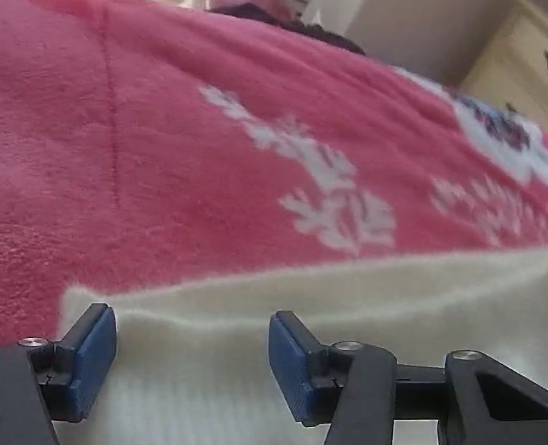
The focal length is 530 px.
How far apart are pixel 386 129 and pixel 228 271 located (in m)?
0.206

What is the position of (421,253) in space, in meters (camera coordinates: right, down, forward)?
(0.087, 0.019, 0.308)

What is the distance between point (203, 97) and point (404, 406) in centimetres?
24.4

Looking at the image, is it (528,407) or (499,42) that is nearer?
(528,407)

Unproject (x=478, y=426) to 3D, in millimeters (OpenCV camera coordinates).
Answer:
(33, 32, 76)

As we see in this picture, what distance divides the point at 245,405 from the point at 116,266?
0.258ft

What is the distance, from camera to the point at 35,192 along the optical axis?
0.685 ft

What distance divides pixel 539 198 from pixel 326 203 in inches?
11.05

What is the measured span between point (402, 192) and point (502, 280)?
0.338ft

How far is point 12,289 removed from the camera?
0.581ft

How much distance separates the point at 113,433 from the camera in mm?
146

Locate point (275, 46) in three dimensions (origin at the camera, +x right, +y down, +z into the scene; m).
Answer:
(0.003, -0.133, 0.393)

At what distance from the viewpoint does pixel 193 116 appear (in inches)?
11.39

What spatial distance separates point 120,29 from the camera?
313 mm

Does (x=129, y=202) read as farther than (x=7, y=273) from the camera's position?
Yes

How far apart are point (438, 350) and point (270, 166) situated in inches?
5.36

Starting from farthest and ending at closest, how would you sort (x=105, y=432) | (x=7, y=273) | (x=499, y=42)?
(x=499, y=42), (x=7, y=273), (x=105, y=432)

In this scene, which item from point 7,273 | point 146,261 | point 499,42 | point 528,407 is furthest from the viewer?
point 499,42

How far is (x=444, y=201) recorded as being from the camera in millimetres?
360

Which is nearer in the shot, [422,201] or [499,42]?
[422,201]

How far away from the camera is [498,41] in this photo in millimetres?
1395

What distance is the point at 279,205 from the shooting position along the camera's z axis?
277 millimetres

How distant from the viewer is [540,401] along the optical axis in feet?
0.272
